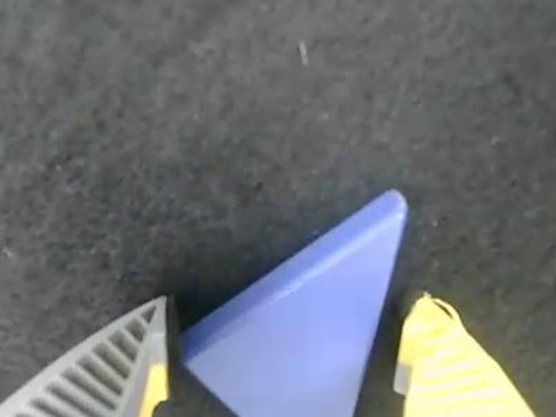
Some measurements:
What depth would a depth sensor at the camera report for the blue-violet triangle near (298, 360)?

112 millimeters

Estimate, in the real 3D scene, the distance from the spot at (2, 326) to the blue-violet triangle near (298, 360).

57 millimeters

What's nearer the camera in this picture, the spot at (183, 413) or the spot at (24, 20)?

the spot at (24, 20)

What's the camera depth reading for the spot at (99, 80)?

100 millimeters

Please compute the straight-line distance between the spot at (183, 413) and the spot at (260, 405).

22 millimeters

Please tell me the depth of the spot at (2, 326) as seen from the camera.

116 millimeters

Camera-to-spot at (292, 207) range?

112 millimeters

